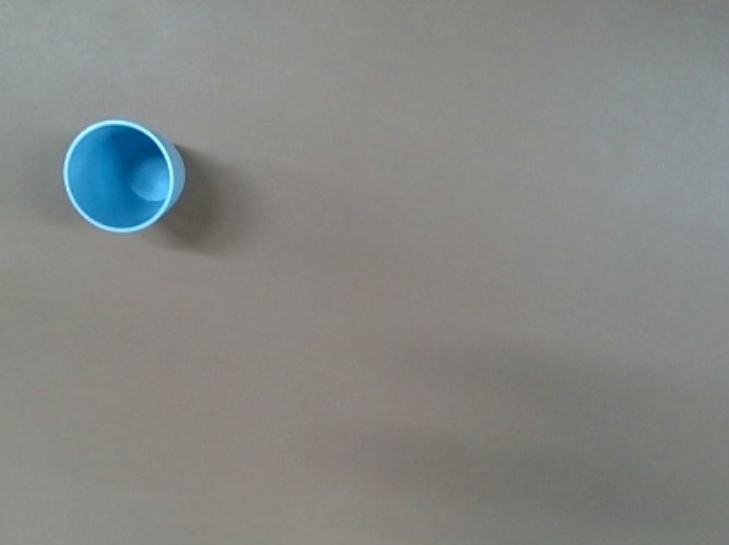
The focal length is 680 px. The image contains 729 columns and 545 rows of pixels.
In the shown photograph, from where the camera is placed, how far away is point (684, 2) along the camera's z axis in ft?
1.89

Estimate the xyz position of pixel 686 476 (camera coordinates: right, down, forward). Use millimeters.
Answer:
(299, 191, 647)

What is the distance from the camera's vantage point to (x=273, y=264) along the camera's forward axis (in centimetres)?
59.0

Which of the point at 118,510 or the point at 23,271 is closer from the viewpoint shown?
the point at 23,271

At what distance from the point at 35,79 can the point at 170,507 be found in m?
0.41

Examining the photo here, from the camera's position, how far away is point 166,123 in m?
0.56

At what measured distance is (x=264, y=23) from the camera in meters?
0.56

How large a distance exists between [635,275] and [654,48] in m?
0.18

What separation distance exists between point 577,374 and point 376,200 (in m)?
0.24

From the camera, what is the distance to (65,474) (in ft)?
2.00

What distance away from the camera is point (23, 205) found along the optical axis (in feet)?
1.86

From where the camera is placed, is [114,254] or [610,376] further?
[610,376]

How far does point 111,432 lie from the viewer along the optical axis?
60.6cm

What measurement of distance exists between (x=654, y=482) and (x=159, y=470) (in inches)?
18.37

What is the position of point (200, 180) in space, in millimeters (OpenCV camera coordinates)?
(-141, -78, 574)

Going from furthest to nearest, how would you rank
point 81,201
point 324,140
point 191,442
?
point 191,442
point 324,140
point 81,201

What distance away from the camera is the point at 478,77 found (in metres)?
0.57

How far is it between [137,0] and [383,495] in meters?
0.48

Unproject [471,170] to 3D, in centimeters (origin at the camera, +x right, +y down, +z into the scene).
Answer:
(8.7, -8.4, 58.7)

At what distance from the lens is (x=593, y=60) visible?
22.74 inches

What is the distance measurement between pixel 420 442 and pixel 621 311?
21.2cm

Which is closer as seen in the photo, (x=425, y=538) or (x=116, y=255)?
(x=116, y=255)

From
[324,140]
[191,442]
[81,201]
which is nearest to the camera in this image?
[81,201]
